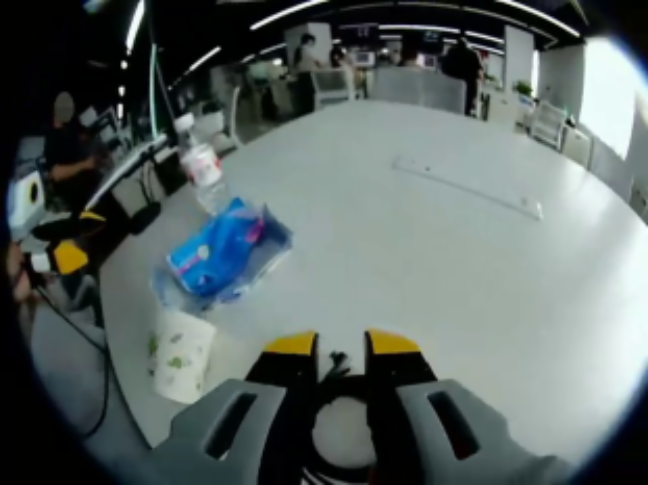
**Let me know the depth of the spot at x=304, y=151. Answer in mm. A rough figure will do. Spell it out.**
four hundred sixty-three millimetres

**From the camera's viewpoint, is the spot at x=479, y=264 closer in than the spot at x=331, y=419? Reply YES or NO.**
NO

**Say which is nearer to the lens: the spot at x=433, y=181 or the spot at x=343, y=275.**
the spot at x=343, y=275

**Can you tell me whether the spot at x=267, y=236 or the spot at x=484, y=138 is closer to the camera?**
the spot at x=267, y=236

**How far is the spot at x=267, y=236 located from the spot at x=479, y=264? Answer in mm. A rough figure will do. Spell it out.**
two hundred fifty-five millimetres

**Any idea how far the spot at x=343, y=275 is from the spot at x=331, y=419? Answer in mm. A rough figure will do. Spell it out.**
one hundred forty-three millimetres

